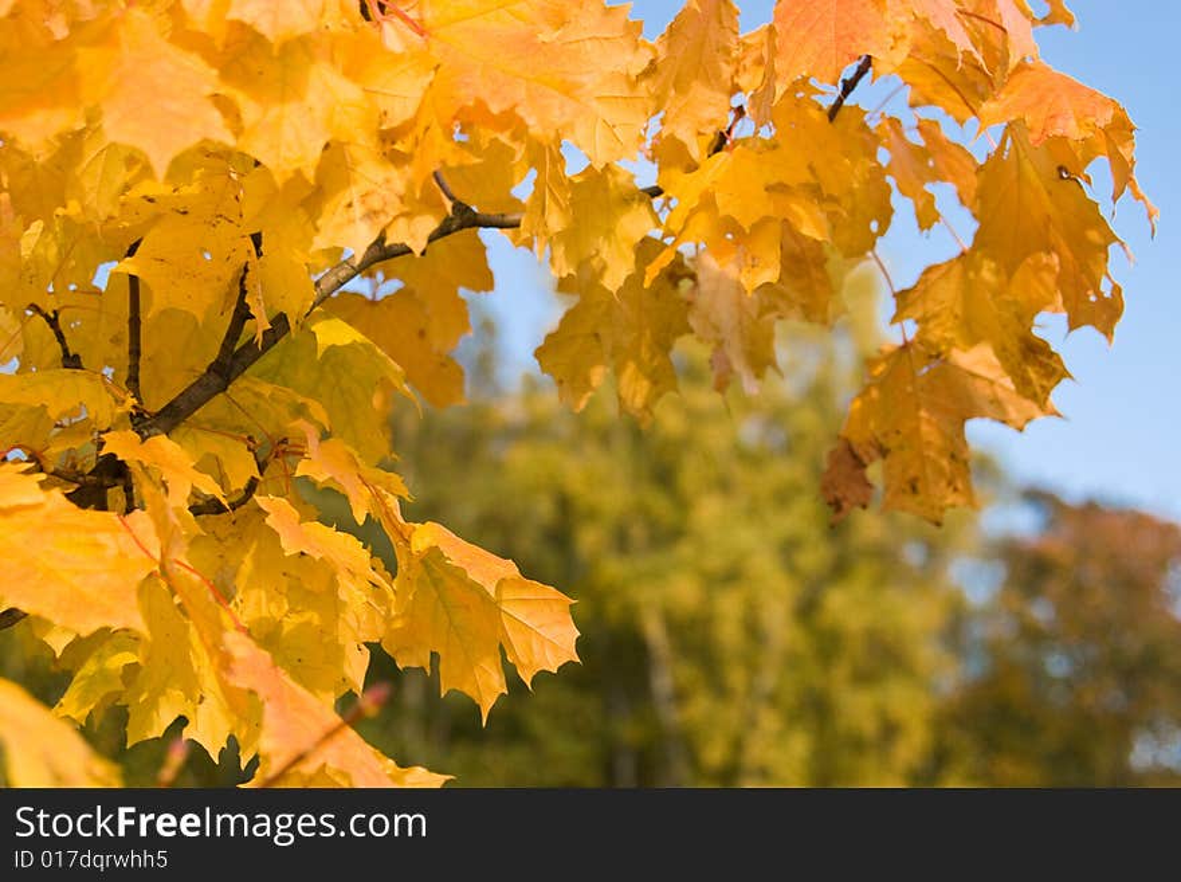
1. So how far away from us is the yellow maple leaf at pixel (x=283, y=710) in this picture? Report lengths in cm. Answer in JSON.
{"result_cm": 90.0}
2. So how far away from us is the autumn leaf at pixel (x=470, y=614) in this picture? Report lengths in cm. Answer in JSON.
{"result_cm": 111.4}
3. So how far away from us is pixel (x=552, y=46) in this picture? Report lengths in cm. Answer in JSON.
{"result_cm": 101.4}
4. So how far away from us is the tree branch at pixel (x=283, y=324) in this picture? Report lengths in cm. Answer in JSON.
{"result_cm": 115.7}
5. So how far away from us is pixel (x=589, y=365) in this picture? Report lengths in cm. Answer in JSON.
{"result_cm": 136.6}
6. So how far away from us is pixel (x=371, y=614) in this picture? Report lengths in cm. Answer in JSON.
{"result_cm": 112.1}
